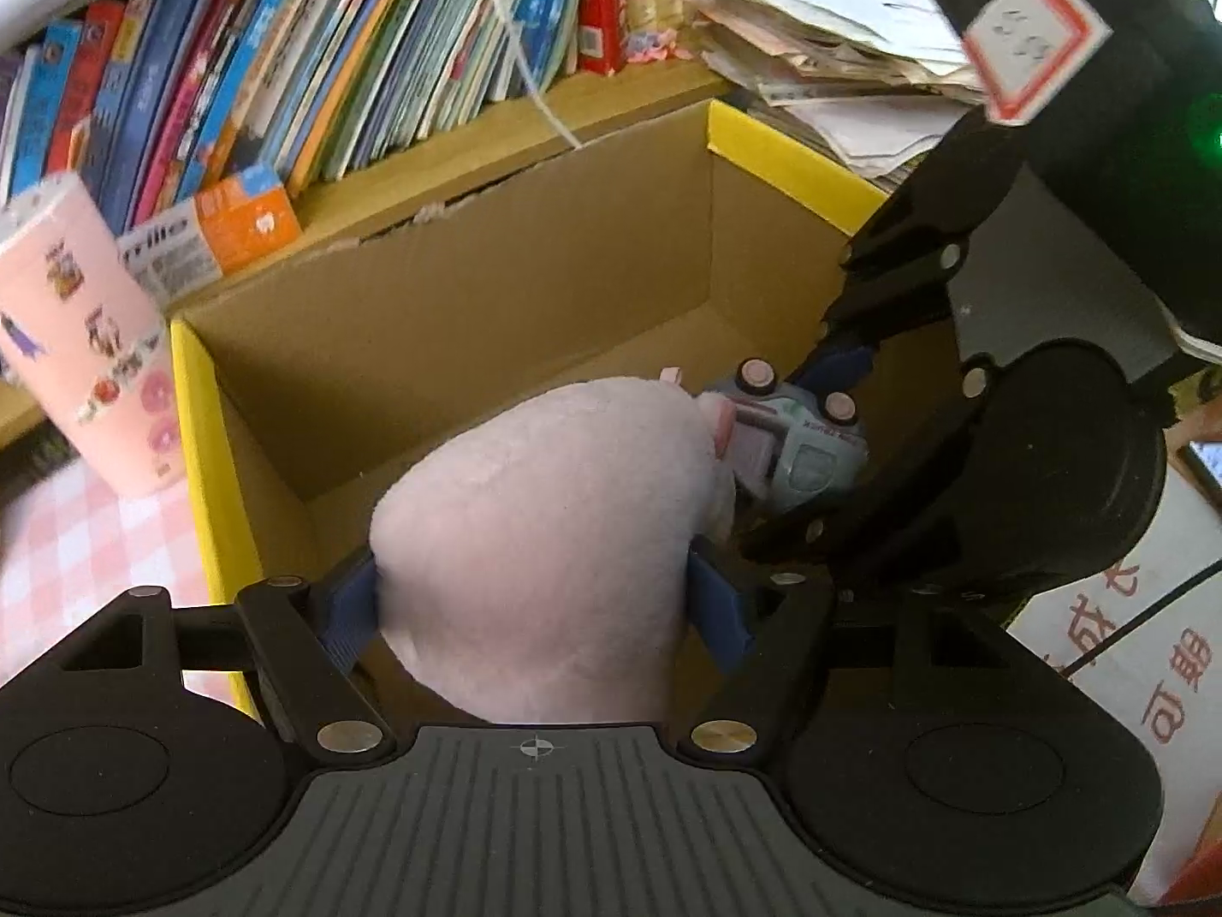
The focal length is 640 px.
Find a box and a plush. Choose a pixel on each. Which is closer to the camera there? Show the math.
Box: at (634, 253), depth: about 29.1 cm
Plush: at (530, 551), depth: about 11.8 cm
Compare the depths: 11.8 < 29.1
Answer: plush
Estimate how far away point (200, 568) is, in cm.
27.4
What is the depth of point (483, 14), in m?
0.414
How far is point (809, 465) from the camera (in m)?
0.187
